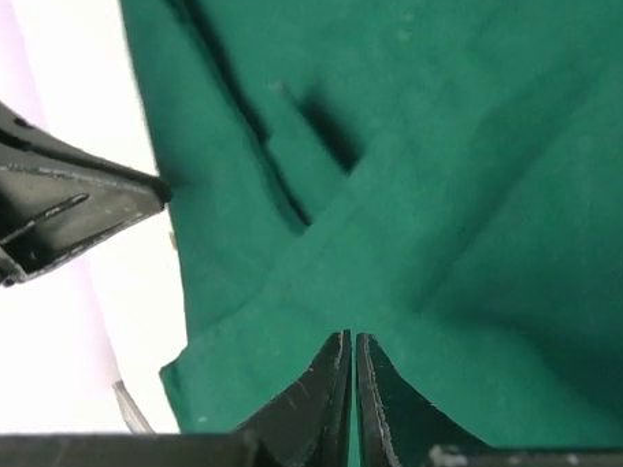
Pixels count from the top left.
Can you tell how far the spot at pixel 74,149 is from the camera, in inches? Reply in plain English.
The spot at pixel 74,149 is at a depth of 11.2 in.

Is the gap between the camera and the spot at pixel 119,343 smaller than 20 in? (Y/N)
N

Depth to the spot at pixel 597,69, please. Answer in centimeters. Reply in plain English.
The camera sees the spot at pixel 597,69 at a depth of 10.6 cm.

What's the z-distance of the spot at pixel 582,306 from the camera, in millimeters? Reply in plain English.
The z-distance from the camera to the spot at pixel 582,306 is 122 mm.

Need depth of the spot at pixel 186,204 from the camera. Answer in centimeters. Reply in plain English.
The distance between the lens and the spot at pixel 186,204 is 30.6 cm.

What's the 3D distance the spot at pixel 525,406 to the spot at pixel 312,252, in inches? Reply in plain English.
The spot at pixel 312,252 lies at a distance from the spot at pixel 525,406 of about 3.9 in.

